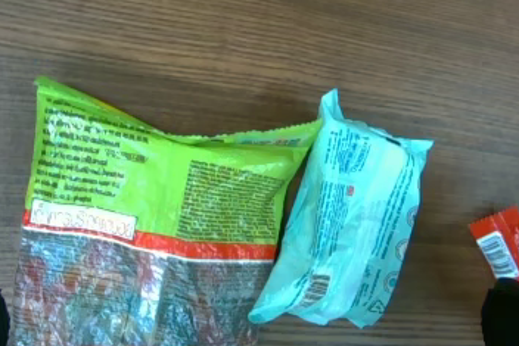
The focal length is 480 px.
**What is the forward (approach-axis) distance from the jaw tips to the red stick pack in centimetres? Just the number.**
17.8

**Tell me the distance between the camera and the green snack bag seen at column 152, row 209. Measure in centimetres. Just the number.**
22.9

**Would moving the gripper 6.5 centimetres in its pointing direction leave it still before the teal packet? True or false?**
True

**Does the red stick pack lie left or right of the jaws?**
right

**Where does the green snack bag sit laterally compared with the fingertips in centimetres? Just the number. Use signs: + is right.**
-4.5

